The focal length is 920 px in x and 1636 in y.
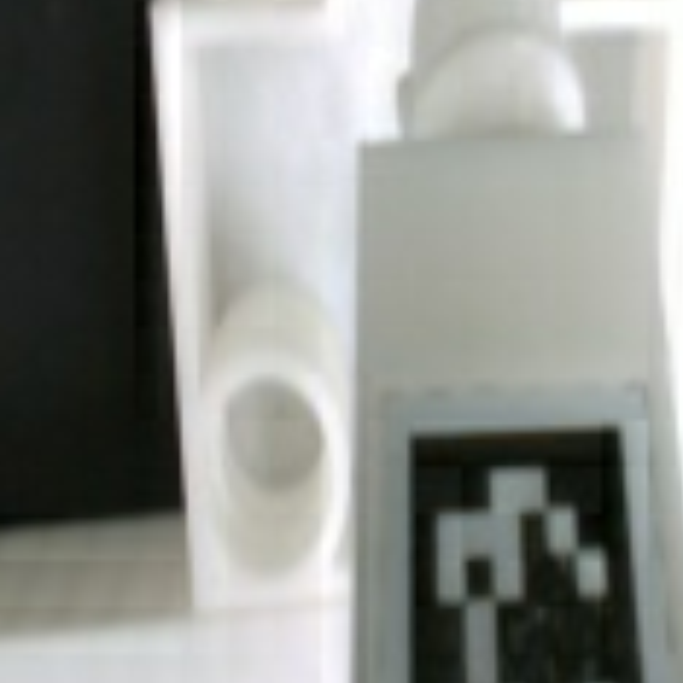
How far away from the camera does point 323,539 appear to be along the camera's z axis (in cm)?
19.4

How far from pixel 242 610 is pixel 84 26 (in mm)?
75

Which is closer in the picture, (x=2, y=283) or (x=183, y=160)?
(x=183, y=160)

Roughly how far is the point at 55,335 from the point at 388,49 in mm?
82

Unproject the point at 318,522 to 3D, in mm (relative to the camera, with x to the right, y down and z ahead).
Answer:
(-5, 22, 196)

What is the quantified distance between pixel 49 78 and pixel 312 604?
0.270 feet

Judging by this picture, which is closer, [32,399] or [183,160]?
[183,160]

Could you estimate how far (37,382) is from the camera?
0.217 metres

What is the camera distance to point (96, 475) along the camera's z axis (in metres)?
0.222

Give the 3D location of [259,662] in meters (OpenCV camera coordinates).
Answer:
(-0.017, 0.038, 0.199)

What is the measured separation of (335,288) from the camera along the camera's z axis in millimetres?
211

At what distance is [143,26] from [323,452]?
6.3 centimetres

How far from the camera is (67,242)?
211mm

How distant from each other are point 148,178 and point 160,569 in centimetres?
4.8

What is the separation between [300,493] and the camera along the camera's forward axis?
20.7cm

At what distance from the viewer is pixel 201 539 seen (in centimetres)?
19.4

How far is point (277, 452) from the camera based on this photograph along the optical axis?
0.212 meters

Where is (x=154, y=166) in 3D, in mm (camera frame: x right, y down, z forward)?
(-40, -21, 207)

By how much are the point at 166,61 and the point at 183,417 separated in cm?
3.9

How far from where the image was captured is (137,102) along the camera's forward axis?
0.205m
